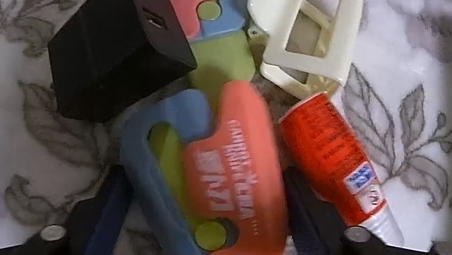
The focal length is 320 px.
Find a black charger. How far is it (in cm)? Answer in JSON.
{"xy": [119, 55], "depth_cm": 10.0}
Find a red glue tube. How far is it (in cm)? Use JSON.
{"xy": [335, 158], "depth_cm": 10.6}
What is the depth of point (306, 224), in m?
0.083
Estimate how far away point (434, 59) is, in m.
0.144
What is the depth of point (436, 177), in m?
0.119
